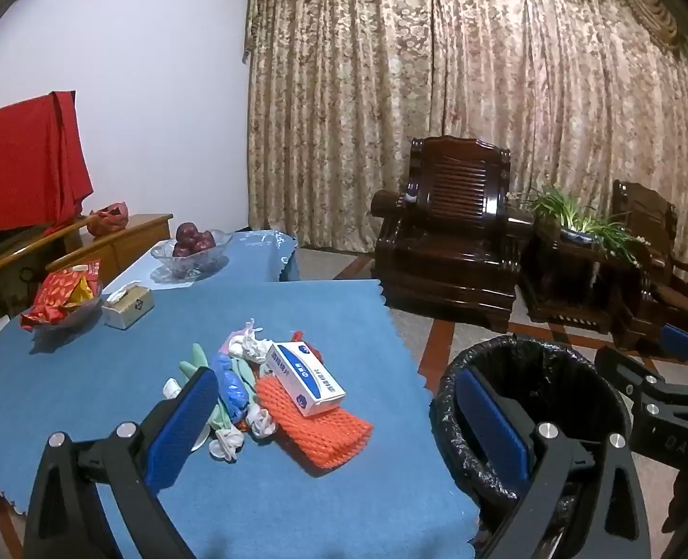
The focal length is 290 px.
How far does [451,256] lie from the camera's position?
4.569 feet

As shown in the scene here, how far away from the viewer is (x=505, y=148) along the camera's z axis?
169.9 centimetres

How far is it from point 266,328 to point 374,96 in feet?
6.98

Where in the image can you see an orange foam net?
(322, 429)

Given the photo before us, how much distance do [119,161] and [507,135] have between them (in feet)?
8.57

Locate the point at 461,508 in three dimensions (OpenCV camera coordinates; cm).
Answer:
(13.0, 24.6, 22.3)

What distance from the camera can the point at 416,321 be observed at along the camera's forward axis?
149.3cm

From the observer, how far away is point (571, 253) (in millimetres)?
1248

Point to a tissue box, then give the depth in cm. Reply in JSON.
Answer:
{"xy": [128, 306], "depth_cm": 52.4}

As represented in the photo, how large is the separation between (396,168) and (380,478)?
216.0cm

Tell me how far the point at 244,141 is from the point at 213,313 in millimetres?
2410

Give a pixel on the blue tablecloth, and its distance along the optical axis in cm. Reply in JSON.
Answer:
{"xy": [100, 382], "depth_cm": 36.4}

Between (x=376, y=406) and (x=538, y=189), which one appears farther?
(x=538, y=189)

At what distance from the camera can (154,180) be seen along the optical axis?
5.312 feet

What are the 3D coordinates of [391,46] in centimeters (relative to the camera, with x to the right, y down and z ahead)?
(38.1, -181.5, 170.0)

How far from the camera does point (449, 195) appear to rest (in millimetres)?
1827

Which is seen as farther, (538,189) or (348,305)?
(538,189)

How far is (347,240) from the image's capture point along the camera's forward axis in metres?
2.51

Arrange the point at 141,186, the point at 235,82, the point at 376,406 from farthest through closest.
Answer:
the point at 235,82, the point at 141,186, the point at 376,406

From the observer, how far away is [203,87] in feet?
5.85
